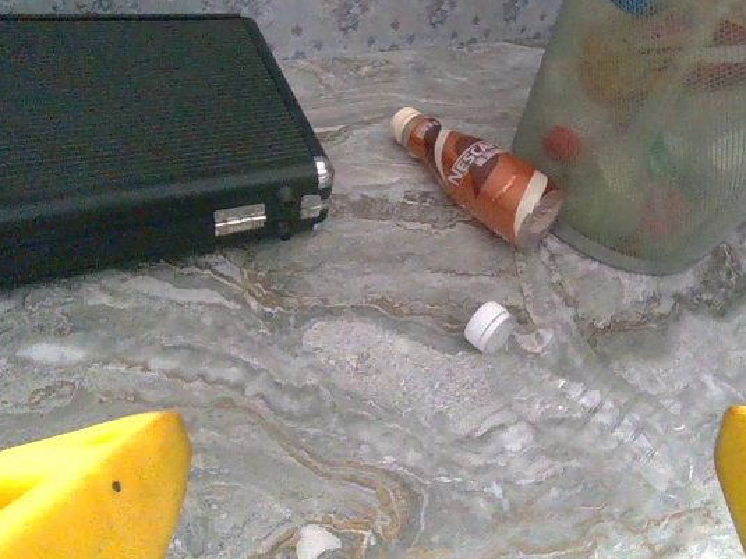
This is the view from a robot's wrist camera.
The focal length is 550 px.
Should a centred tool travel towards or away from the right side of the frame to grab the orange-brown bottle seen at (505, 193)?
towards
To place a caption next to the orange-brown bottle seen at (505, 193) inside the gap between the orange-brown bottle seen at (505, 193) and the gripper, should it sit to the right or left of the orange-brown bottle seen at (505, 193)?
left
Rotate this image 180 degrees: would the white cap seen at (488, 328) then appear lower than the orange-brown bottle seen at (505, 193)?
no
